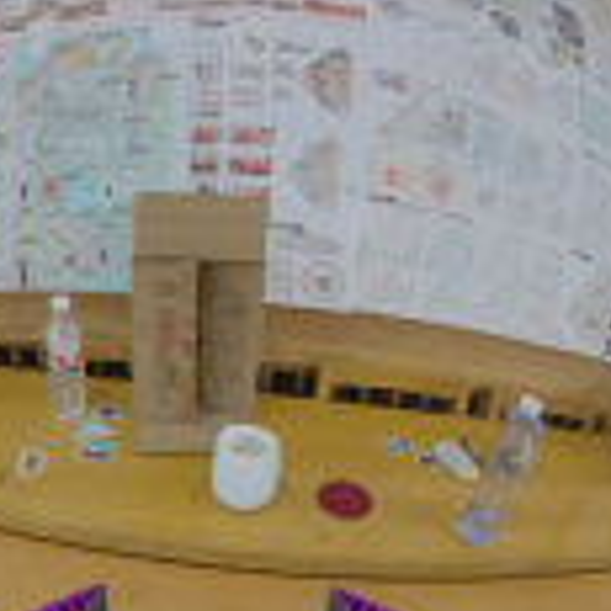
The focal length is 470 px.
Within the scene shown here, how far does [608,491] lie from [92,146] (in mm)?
1293

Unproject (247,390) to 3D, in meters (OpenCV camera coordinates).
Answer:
(-0.106, 0.154, 0.838)

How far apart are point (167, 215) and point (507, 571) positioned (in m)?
0.758

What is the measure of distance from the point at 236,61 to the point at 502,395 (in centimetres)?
92.0

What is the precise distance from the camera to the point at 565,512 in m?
0.706

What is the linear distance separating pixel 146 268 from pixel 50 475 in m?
0.360

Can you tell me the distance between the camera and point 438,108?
86.9 centimetres

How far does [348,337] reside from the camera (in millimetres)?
1001

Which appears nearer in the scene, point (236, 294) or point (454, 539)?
point (454, 539)

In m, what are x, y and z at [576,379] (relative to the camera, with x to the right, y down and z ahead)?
(0.722, 0.142, 1.060)

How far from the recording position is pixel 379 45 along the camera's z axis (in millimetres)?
829

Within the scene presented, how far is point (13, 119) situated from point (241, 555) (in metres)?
0.958

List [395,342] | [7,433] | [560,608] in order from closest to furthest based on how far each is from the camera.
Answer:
[560,608] < [7,433] < [395,342]

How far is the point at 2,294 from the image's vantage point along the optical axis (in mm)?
910

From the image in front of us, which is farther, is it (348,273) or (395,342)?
(395,342)

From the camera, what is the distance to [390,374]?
1.011 m

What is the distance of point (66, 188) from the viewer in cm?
86.0

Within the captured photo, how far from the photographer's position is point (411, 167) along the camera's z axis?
89.8 centimetres

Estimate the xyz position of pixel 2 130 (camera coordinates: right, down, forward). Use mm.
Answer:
(-614, -429, 804)

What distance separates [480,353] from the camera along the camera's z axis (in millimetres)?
1022

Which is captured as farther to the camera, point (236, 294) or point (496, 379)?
point (496, 379)

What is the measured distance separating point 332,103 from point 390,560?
0.796 meters

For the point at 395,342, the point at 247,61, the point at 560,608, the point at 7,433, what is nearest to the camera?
the point at 560,608
